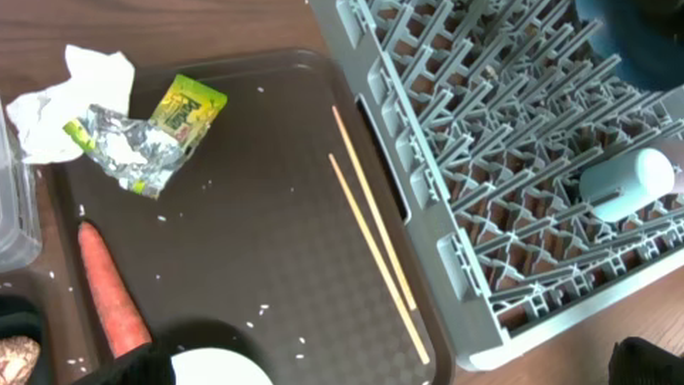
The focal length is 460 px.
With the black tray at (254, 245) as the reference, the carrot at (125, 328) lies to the left in the picture.
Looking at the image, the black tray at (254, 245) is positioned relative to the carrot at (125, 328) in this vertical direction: up.
